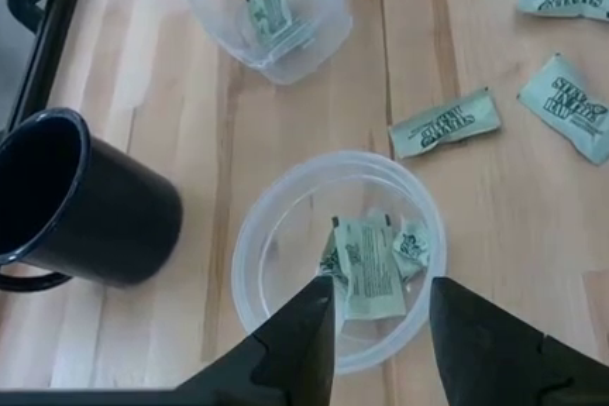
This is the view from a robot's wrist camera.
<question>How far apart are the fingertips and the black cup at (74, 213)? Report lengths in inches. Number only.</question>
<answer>8.4</answer>
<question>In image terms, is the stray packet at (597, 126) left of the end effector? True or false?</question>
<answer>False</answer>
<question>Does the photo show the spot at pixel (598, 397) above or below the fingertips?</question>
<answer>Below</answer>
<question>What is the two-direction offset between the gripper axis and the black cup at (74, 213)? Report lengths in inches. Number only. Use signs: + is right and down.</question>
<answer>-6.3, 1.1</answer>
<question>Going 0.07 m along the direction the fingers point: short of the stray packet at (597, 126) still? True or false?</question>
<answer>True</answer>
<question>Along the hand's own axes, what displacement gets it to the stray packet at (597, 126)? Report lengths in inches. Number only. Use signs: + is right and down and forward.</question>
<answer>4.7, -0.8, 5.4</answer>
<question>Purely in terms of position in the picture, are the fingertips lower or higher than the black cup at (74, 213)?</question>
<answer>Lower</answer>
